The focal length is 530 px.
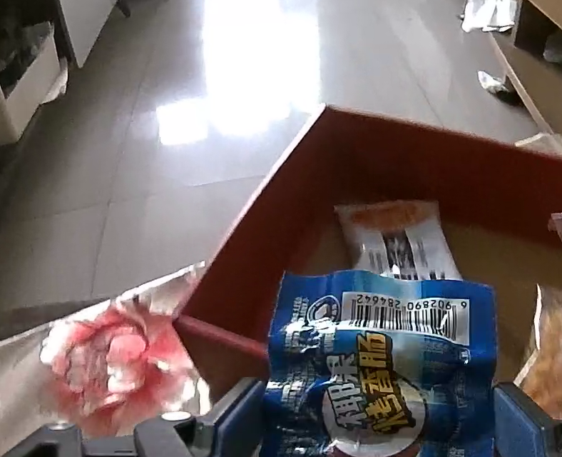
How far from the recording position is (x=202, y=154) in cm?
88.0

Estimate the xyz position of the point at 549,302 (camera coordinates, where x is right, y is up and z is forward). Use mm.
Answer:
(134, -36, 241)

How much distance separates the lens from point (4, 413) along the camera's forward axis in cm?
27.3

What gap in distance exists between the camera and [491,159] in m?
0.295

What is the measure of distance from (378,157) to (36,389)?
255 millimetres

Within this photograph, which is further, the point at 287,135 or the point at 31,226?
the point at 287,135

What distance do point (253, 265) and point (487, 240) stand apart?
0.151 meters

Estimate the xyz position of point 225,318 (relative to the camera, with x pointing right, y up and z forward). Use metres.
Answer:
(-0.028, -0.045, 0.265)

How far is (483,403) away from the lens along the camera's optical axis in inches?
4.93

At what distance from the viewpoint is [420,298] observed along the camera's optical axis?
14.3 cm

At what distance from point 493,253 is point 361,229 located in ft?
0.285

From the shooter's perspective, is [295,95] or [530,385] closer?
[530,385]

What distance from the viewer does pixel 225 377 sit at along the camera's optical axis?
24.8 centimetres

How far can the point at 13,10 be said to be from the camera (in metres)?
0.825

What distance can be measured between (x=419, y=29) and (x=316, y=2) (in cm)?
32.2

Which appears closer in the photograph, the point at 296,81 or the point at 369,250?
the point at 369,250

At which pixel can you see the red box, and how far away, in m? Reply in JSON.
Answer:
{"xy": [259, 228], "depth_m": 0.282}

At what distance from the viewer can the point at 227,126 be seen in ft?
3.052

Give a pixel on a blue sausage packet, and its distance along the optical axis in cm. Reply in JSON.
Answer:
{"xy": [380, 378], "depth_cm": 13.1}

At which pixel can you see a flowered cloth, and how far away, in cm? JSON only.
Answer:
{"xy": [102, 364], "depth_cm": 29.1}
